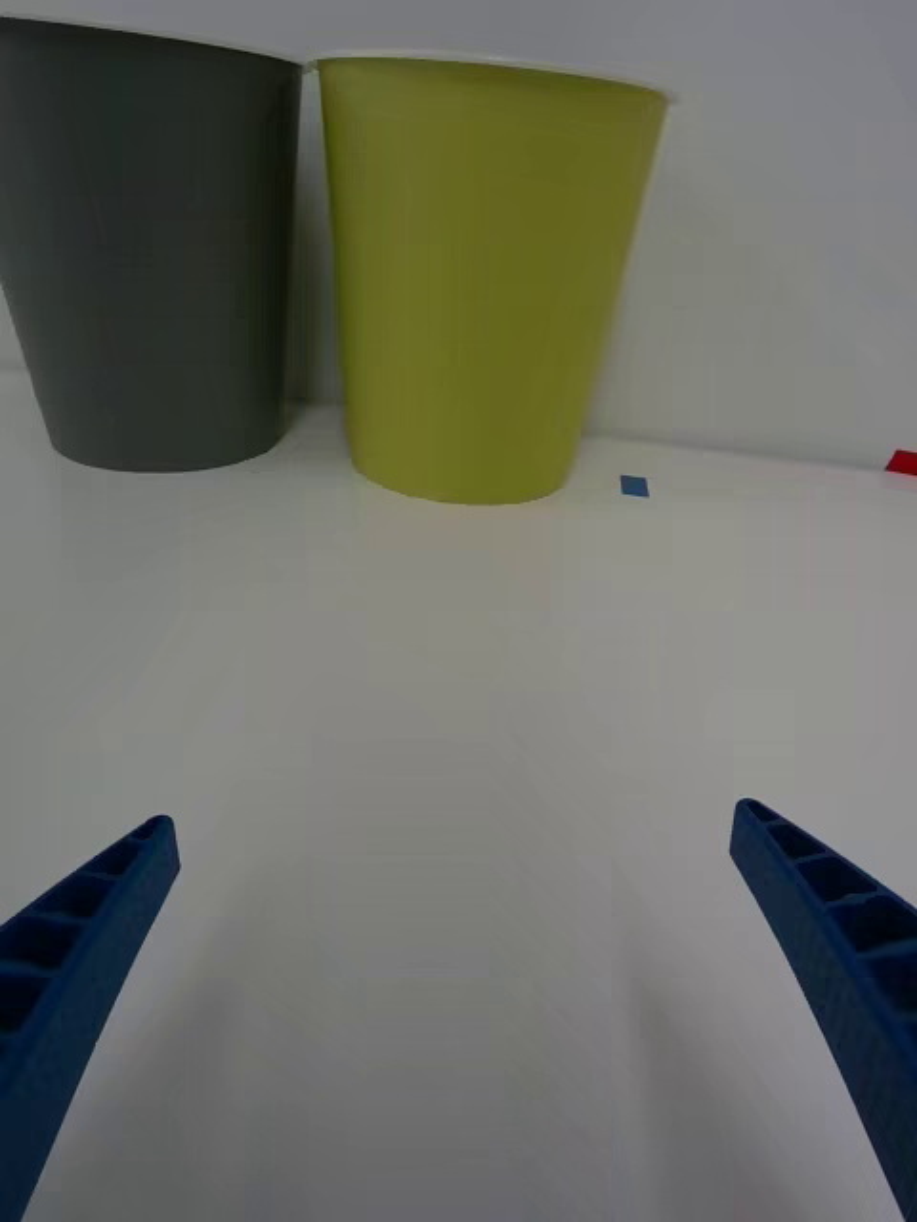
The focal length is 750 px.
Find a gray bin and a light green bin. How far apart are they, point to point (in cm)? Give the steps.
Gray bin: pixel (151, 251), depth ≈ 40.2 cm
Light green bin: pixel (480, 277), depth ≈ 39.8 cm
Gap in the image plane ≈ 17.8 cm
Depth gap = 40.2 − 39.8 = 0.4 cm
Straight-line distance = √(gap in the image plane² + depth gap²) = √(17.8² + 0.4²) = 17.8 cm
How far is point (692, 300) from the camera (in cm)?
56.5
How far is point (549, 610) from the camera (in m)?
0.38
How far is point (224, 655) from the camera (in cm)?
31.8
